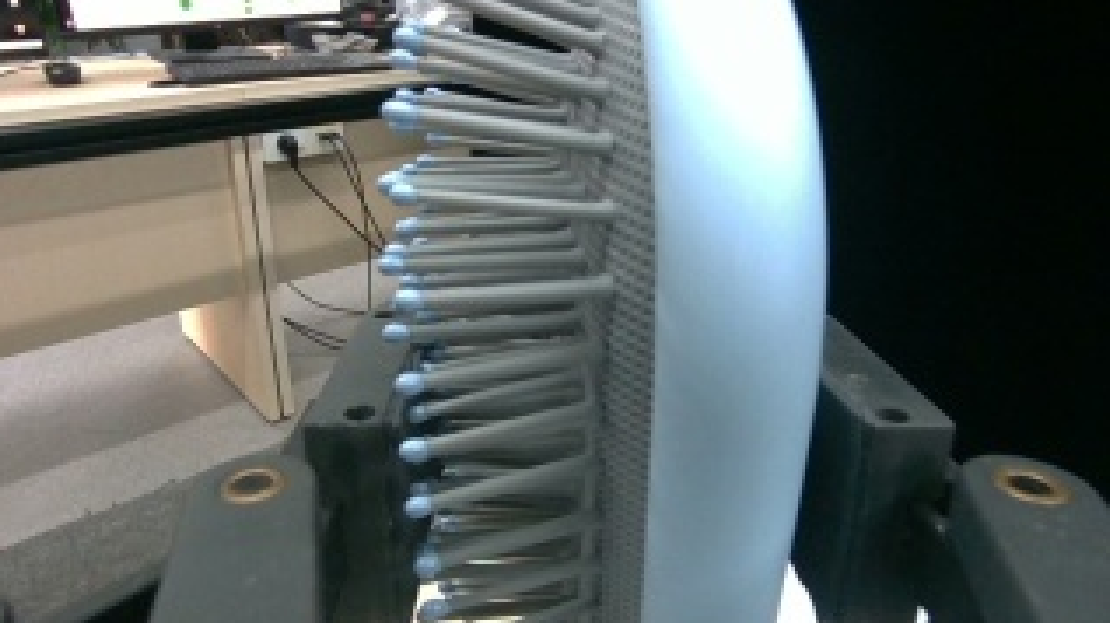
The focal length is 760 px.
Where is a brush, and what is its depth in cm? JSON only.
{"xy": [604, 257], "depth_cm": 8.2}
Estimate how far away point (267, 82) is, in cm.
145.6
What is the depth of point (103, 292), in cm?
140.9
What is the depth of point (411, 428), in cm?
8.6
